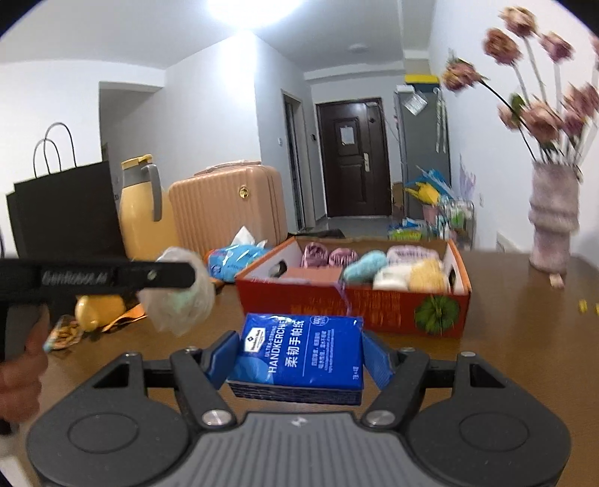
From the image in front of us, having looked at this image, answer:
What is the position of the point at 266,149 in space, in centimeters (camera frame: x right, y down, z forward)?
(-37.0, -131.6, 281.3)

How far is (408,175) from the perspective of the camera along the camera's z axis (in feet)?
8.88

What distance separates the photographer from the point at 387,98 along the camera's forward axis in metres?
3.77

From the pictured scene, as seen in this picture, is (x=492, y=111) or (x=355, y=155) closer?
(x=492, y=111)

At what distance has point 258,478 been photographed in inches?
1.51

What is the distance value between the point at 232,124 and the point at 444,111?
2258 millimetres

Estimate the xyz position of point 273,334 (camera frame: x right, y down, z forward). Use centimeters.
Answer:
(-1.3, 3.2, 13.8)

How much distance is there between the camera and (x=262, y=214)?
0.63 metres

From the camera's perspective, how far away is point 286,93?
10.387ft

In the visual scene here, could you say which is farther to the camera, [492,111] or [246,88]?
[246,88]

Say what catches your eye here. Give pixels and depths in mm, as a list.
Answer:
- peach suitcase [225,209]: 644 mm
- black paper bag [64,213]: 404 mm
- blue handkerchief tissue pack [303,352]: 129 mm

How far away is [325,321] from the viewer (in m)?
0.14

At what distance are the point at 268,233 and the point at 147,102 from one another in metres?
3.69

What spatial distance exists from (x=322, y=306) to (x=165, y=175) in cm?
352.8

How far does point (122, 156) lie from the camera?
10.811 feet

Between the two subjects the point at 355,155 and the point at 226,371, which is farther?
the point at 355,155

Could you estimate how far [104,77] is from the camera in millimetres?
1899

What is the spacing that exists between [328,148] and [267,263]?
4524 mm
